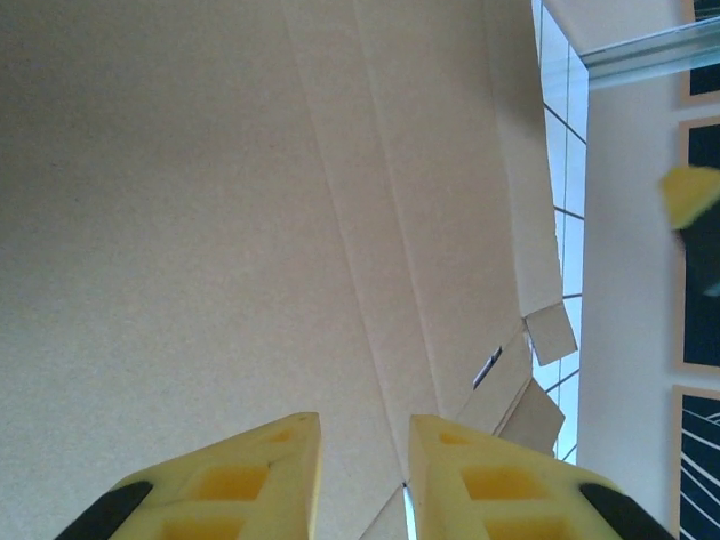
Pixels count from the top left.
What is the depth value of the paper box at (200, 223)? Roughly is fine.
163 mm

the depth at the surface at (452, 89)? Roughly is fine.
306 mm

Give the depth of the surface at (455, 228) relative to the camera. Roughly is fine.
315 mm

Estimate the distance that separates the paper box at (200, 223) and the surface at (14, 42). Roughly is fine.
71 mm

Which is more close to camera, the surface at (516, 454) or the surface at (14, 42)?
the surface at (516, 454)

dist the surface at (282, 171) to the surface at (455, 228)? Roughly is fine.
158 mm

